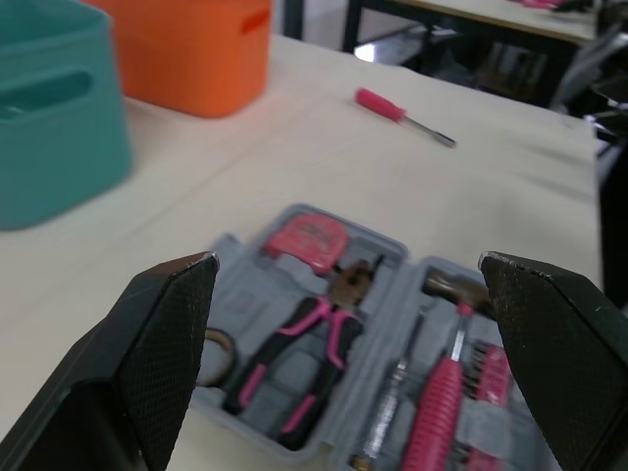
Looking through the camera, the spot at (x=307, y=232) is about 332 mm away.
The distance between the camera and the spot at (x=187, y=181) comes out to 407 mm.
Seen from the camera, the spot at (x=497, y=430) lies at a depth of 228 mm.
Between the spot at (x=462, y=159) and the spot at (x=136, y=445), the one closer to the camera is the spot at (x=136, y=445).
